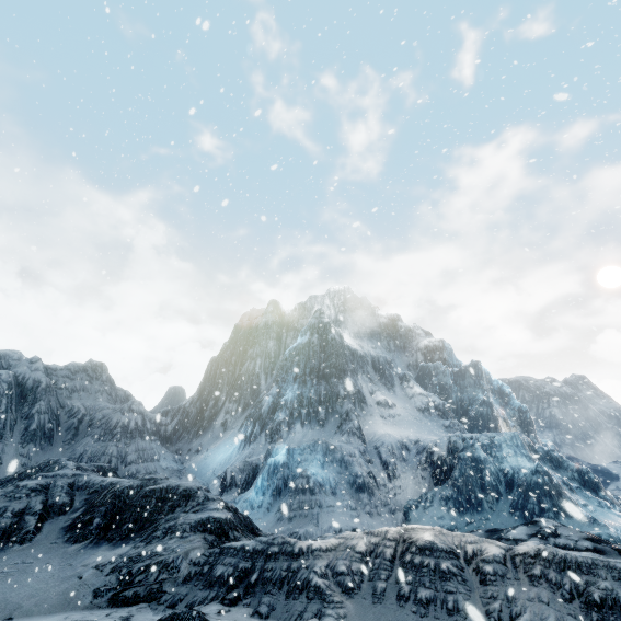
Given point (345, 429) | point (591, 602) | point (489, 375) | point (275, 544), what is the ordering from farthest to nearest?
1. point (489, 375)
2. point (345, 429)
3. point (275, 544)
4. point (591, 602)

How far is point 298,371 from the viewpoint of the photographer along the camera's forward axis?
3499 centimetres

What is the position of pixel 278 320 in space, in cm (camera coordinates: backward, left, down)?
(-5200, 455, 176)

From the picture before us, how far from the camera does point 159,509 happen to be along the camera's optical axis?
12680 mm

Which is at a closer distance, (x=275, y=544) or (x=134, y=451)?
(x=275, y=544)

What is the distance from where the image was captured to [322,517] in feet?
57.7

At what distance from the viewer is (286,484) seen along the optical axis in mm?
20306

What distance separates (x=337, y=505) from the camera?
18.6 metres

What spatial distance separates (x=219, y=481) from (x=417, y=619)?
23506 mm

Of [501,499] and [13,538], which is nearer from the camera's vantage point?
[13,538]

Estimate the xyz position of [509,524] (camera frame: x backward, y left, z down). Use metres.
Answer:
(-17.26, -10.01, 10.79)

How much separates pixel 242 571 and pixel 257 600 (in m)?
0.96

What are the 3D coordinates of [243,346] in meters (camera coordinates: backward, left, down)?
(-48.50, 9.01, 5.22)

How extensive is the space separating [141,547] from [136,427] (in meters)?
20.3

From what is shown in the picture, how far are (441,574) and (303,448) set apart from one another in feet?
47.0

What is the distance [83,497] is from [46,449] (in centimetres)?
1476

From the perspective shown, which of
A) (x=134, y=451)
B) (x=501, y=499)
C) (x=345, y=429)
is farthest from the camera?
(x=134, y=451)

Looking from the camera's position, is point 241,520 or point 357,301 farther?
point 357,301

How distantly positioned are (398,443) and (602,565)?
738 inches

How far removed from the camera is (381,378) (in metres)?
39.1

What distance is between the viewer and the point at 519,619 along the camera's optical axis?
674cm

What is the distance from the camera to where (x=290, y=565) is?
947 centimetres

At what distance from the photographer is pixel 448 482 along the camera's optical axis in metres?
20.8
